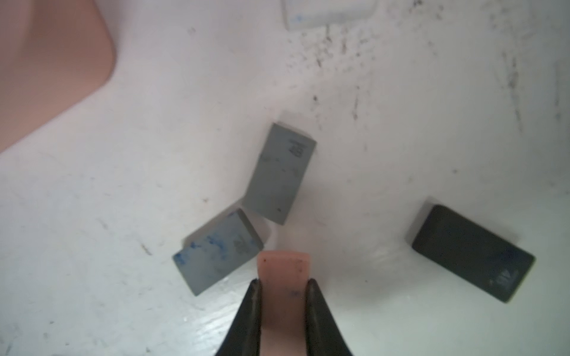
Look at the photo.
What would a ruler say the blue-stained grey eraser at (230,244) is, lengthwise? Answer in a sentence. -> Physically, the blue-stained grey eraser at (230,244) is about 2 in in length.
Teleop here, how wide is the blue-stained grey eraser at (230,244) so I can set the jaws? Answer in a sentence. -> The blue-stained grey eraser at (230,244) is approximately 1 in in width.
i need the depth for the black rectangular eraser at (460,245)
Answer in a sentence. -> The depth at the black rectangular eraser at (460,245) is 4 in.
